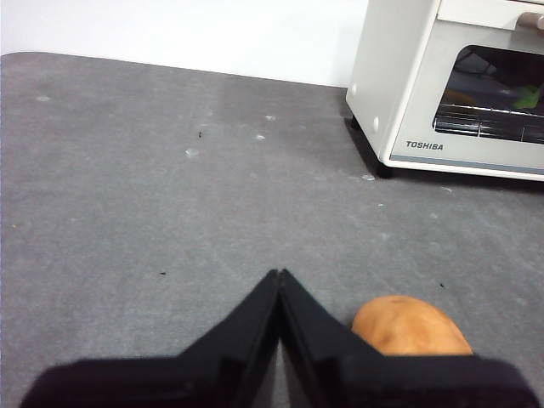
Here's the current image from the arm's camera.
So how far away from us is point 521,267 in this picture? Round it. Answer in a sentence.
I'd say 0.35 m.
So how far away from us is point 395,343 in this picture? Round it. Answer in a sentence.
I'd say 0.19 m.
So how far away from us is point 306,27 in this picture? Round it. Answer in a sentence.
I'd say 0.69 m.
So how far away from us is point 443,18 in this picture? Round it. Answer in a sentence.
I'd say 0.34 m.
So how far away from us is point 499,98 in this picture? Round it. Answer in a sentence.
I'd say 0.39 m.
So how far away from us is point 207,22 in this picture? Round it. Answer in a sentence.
I'd say 0.68 m.
